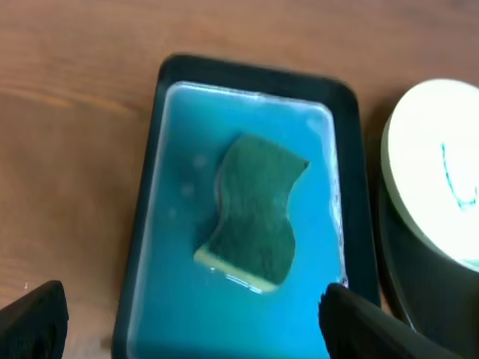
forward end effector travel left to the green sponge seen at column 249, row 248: 13.4 cm
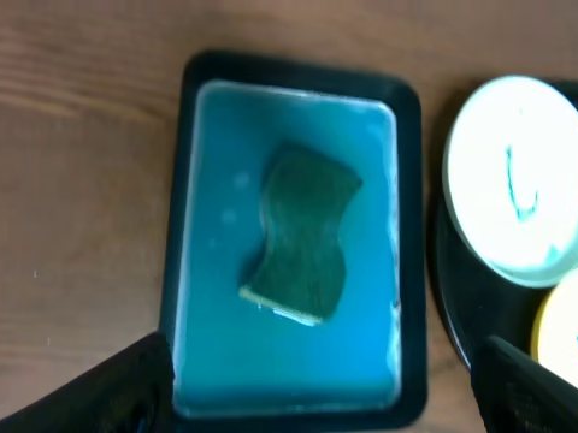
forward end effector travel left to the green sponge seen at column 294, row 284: 16.1 cm
